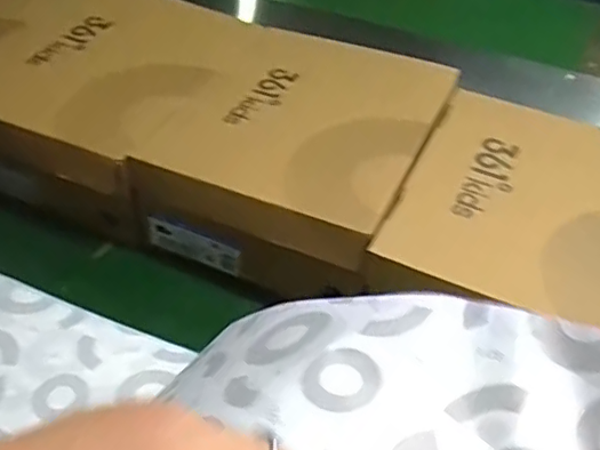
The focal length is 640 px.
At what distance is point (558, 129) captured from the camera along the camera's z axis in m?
0.65

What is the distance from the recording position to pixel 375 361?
292 mm

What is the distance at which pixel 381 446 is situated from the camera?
0.26 meters

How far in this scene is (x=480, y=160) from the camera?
611 millimetres

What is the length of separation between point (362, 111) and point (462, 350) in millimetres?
402

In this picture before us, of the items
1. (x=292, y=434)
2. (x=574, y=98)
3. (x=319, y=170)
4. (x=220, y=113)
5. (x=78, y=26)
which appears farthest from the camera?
(x=574, y=98)

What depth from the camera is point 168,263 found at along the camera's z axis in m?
0.67

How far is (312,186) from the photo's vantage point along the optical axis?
1.832ft

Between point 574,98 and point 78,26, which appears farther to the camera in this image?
point 574,98

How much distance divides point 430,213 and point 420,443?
32.4cm

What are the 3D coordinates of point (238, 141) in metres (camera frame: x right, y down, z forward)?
(-0.059, -0.080, 0.607)

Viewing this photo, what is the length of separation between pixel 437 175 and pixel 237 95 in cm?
22.3

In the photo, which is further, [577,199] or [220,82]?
[220,82]

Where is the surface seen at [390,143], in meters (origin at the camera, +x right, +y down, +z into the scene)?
(0.087, -0.079, 0.616)

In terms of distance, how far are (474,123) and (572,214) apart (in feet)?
0.45

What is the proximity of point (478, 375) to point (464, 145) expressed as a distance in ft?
1.26

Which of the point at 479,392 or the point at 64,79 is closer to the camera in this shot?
the point at 479,392

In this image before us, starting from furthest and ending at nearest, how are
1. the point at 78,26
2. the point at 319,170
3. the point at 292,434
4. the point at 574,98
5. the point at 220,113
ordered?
the point at 574,98 → the point at 78,26 → the point at 220,113 → the point at 319,170 → the point at 292,434

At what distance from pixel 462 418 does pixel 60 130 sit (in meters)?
0.51

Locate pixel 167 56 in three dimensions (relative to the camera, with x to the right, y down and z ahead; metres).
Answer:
(-0.148, -0.188, 0.711)

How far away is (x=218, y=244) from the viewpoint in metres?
0.63

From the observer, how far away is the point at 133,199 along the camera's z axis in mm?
626

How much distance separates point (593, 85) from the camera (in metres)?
0.86
